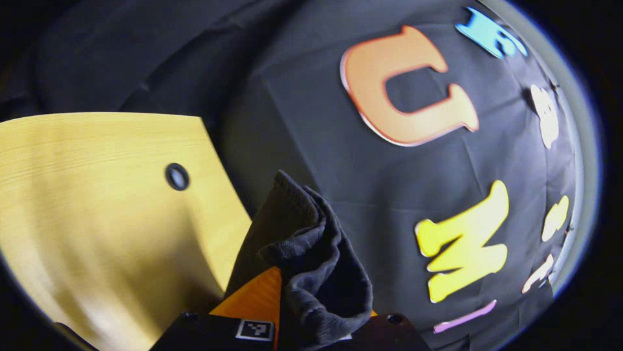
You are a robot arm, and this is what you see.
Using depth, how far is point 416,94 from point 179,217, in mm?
512
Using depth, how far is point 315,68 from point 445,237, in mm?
517
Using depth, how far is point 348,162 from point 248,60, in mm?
350
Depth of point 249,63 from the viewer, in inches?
15.6
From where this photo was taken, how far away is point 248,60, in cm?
39.6
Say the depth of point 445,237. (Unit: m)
0.394
